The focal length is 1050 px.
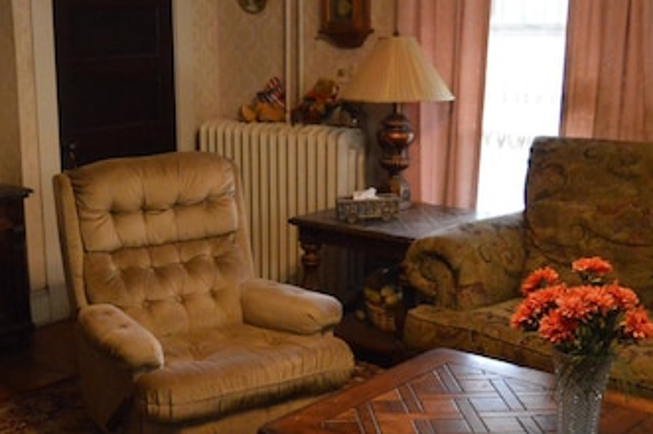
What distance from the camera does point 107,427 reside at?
353cm

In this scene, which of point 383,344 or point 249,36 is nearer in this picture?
point 383,344

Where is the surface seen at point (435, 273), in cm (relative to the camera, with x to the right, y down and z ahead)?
(40, 21, 398)

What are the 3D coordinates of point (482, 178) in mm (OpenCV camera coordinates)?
(689, -168, 4820)

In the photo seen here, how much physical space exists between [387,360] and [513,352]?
0.94 metres

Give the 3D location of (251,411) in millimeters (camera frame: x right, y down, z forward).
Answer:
(-243, 633, 3402)

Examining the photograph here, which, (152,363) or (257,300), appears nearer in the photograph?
(152,363)

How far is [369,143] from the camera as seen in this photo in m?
5.16

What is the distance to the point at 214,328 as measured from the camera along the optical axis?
12.8 ft

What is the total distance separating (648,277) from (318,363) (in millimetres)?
1290

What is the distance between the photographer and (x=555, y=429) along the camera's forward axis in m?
2.70

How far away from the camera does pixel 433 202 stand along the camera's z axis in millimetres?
4985

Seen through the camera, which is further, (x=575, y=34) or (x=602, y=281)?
(x=575, y=34)

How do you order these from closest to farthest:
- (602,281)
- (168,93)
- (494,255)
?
(602,281) < (494,255) < (168,93)

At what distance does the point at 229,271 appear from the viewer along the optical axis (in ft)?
13.3

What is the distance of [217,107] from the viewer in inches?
229

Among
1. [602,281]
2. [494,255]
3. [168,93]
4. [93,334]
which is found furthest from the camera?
[168,93]

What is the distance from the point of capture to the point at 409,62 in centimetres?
453

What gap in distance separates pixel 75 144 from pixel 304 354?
86.2 inches

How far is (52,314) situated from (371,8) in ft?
7.12

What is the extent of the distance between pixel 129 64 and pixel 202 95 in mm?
517

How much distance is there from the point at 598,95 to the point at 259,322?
165 centimetres

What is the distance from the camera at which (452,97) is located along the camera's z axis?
4.65 meters
